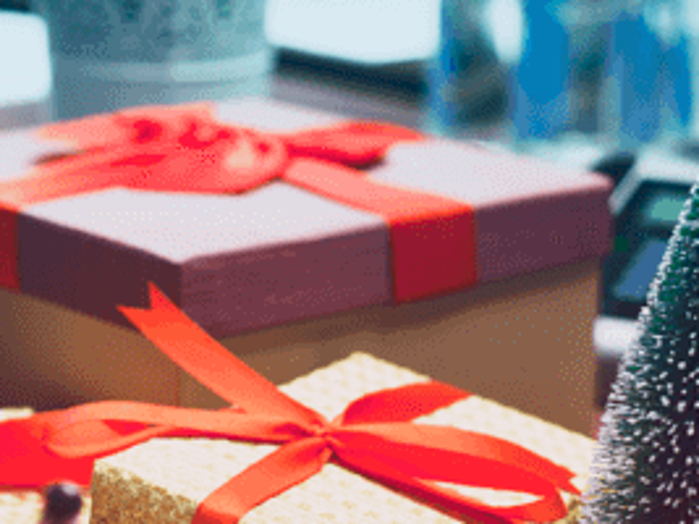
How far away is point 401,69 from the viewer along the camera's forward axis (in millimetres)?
1680

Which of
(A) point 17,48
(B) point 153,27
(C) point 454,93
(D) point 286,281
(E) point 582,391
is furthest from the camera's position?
(A) point 17,48

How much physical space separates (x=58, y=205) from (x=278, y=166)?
11 cm

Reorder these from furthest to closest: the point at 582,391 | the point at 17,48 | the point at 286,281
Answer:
the point at 17,48
the point at 582,391
the point at 286,281

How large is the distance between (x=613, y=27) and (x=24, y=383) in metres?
0.81

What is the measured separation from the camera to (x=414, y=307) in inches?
32.0

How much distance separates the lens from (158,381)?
2.40 feet

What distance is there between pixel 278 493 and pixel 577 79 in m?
1.05

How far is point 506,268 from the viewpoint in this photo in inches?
32.9

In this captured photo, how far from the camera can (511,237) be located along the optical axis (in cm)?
83

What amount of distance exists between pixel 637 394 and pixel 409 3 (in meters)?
1.51

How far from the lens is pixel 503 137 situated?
1489mm

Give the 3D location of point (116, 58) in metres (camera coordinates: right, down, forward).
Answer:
(-0.14, -0.13, 1.12)

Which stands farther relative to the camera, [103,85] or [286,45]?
[286,45]

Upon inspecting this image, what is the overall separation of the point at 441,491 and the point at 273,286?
0.15 m

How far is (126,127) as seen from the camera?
90 centimetres

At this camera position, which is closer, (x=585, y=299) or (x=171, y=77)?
(x=585, y=299)

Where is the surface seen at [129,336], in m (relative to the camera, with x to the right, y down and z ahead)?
(-0.09, 0.03, 0.74)

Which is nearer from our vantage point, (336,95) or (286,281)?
(286,281)

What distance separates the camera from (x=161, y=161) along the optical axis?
2.78ft

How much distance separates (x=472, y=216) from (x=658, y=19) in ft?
2.28

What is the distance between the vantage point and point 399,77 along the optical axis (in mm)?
1674

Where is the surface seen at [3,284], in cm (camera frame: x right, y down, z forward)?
(-15, 1, 79)
